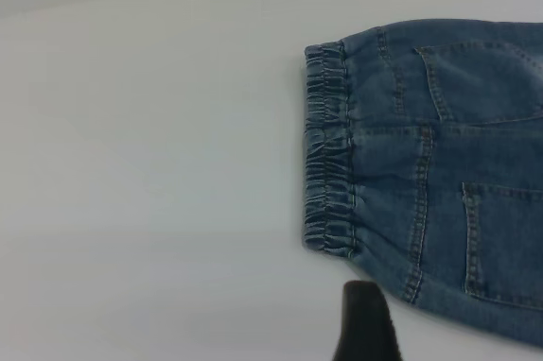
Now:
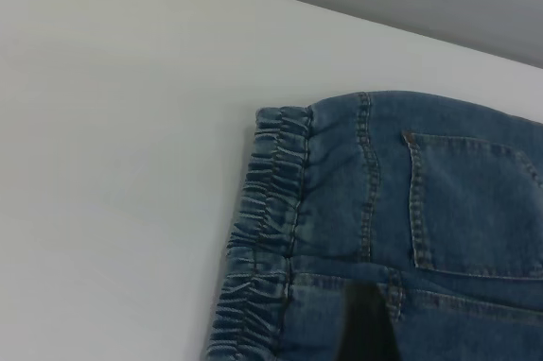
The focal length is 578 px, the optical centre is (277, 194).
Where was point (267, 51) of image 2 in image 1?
[304, 22]
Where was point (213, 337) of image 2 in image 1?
[307, 179]
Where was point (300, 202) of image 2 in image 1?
[347, 97]
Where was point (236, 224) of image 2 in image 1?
[307, 119]
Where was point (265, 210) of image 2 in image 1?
[324, 106]
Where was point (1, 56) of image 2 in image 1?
[134, 59]
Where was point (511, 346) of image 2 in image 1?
[526, 157]
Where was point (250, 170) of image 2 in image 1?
[308, 86]
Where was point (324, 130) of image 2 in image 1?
[355, 53]
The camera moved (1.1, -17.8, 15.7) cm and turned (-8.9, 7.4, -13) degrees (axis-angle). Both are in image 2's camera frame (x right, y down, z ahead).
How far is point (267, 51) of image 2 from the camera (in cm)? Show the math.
Same point in image 1: (304, 22)
Lens distortion: small
With the camera's turn undone = (304, 22) rotated by (8.9, -7.4, 13) degrees = (280, -77)
Shift in y = -77 − 51 = -128 px
Pixels from centre = -77 − 194 = -271 px
Depth = (focal length × move down − pixels from centre × move ahead) / shift = (578 × (-17.8) − (-271) × 15.7) / (-128) = (-10288.4 − (-4254.7)) / (-128) = -6033.7 / (-128) = 47.1 cm
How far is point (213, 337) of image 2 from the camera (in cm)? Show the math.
Same point in image 1: (307, 179)
Lens distortion: small
With the camera's turn undone = (307, 179) rotated by (8.9, -7.4, 13) degrees = (246, 87)
Shift in y = 87 − 337 = -250 px
Pixels from centre = 87 − 194 = -107 px
Depth = (focal length × move down − pixels from centre × move ahead) / shift = (578 × (-17.8) − (-107) × 15.7) / (-250) = (-10288.4 − (-1679.9)) / (-250) = -8608.5 / (-250) = 34.4 cm
